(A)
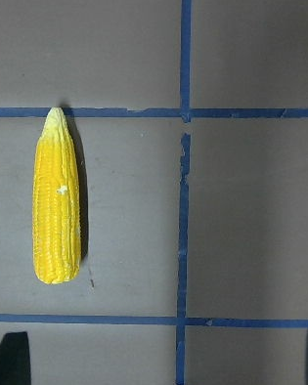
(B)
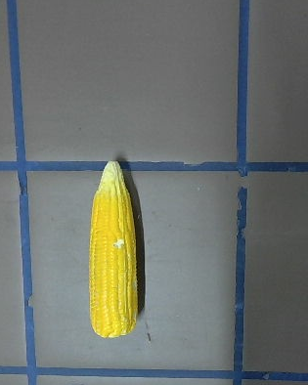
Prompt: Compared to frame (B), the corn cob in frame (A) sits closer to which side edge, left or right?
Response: left

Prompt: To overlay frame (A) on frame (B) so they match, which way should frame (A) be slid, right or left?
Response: right

